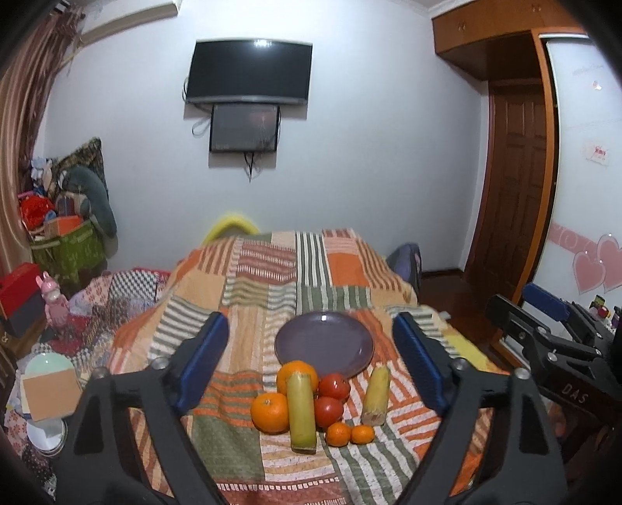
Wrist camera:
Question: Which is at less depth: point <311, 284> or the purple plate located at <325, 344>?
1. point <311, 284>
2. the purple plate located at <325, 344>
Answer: 2. the purple plate located at <325, 344>

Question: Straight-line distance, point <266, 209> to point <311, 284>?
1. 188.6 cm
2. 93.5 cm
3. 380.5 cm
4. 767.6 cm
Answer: 2. 93.5 cm

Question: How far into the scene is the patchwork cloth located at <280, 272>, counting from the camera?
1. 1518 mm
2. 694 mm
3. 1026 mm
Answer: 2. 694 mm

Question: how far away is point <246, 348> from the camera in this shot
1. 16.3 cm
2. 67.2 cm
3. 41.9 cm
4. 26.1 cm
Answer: 3. 41.9 cm

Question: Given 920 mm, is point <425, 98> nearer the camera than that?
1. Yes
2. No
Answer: 2. No

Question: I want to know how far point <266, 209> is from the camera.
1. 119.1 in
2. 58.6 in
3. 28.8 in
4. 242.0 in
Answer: 2. 58.6 in

